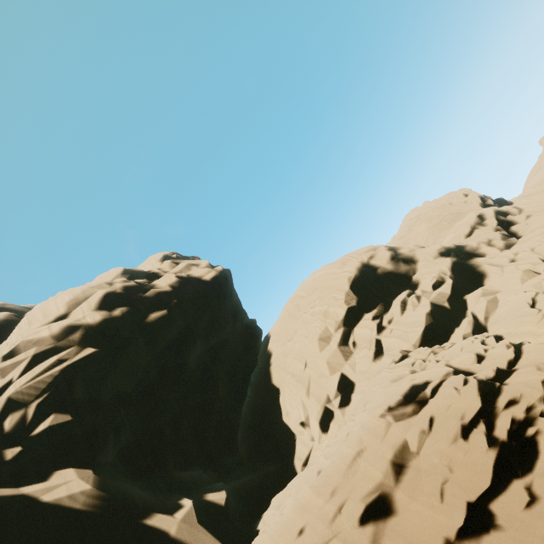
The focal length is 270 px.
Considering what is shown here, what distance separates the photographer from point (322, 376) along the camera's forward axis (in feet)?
56.0

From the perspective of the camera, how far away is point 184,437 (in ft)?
67.9

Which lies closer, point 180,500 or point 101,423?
point 180,500

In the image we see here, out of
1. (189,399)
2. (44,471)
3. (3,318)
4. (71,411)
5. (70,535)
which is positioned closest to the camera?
(70,535)

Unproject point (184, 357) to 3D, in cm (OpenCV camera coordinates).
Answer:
(-824, 808, 2573)

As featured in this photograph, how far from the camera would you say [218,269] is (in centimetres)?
3753

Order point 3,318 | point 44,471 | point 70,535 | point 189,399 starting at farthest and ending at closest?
point 3,318, point 189,399, point 44,471, point 70,535

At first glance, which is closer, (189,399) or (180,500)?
(180,500)

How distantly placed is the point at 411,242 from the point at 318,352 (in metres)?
33.1

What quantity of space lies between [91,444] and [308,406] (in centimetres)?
1308

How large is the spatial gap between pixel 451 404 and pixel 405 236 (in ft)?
133

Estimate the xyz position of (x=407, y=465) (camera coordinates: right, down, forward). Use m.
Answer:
(4.42, 6.31, 8.88)

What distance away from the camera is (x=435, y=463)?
27.0ft

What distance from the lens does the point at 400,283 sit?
72.2ft

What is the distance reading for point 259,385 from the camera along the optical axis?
22500 millimetres

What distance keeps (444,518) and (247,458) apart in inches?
576

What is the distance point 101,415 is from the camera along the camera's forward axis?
18.2 metres

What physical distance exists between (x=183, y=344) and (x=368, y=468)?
2043cm

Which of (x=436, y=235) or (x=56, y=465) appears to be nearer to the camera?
(x=56, y=465)

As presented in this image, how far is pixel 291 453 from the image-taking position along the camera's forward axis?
1756 centimetres

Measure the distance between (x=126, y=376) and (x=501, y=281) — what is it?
29.7 m

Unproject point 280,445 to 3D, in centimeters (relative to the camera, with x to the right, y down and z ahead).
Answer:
(55, 1179, 1845)

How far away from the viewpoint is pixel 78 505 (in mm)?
12711
